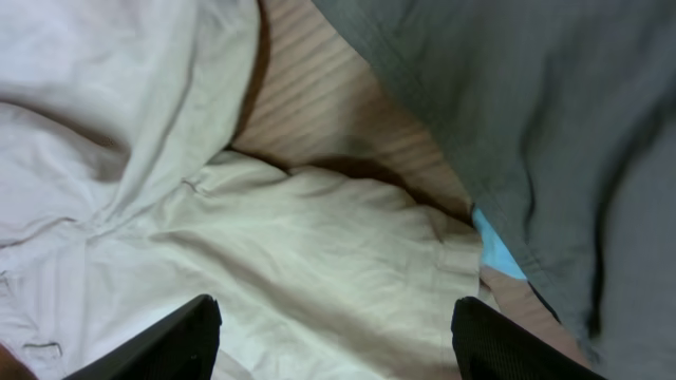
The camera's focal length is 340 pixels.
Question: does the gripper need to shift left to line up with the cloth at pixel (151, 221)
(yes/no)
Answer: Yes.

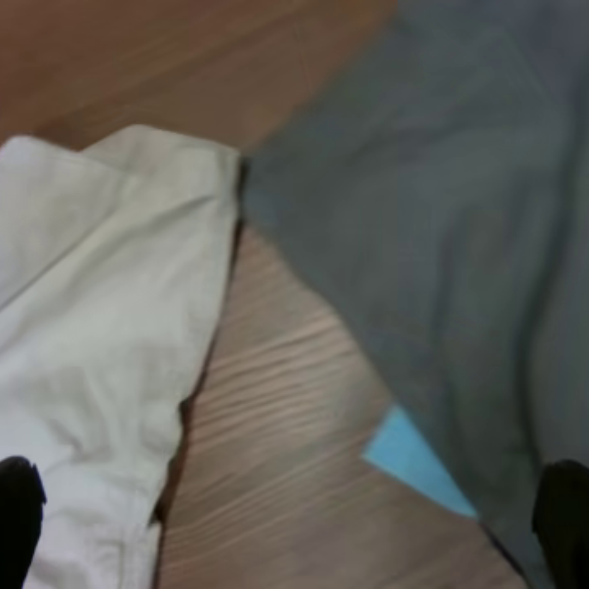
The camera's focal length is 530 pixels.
Question: does the gripper need to shift left to line up with the cloth at pixel (15, 344)
(yes/no)
Answer: Yes.

